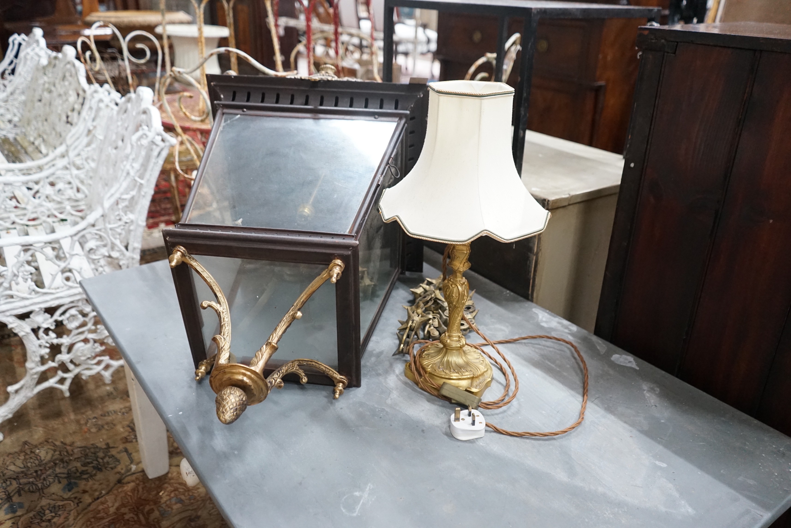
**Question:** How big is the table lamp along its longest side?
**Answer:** Looks like 42.7 centimeters.

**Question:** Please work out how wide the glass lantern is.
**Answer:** Looks like 34.4 centimeters.

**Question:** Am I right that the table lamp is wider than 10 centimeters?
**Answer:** Yes

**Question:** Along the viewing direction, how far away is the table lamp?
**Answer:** Roughly 113.3 centimeters from the viewpoint.

